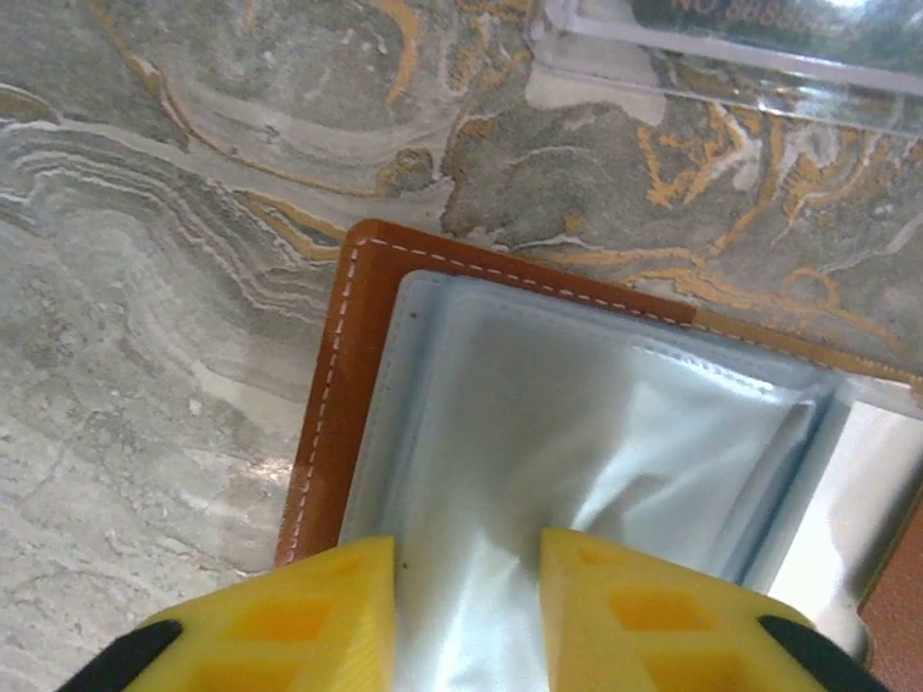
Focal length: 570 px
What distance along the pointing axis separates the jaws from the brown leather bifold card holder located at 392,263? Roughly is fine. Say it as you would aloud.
Two centimetres.
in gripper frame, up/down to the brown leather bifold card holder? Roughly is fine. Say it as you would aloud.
Five centimetres up.
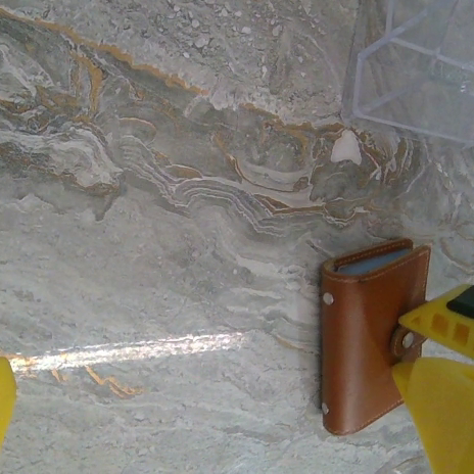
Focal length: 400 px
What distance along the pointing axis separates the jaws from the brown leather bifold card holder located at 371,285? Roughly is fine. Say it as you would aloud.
Eleven centimetres.
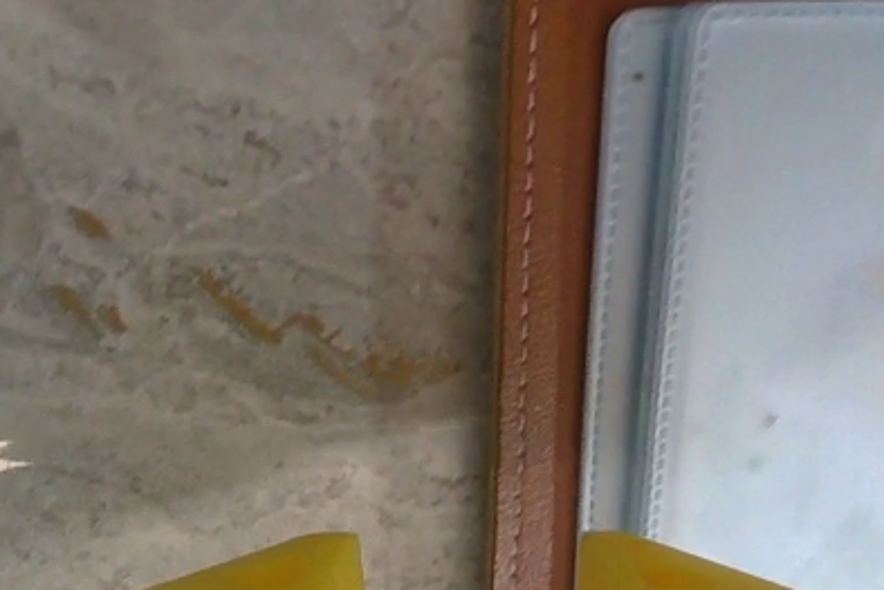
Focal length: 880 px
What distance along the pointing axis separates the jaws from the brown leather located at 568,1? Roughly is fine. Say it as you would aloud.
Three centimetres.
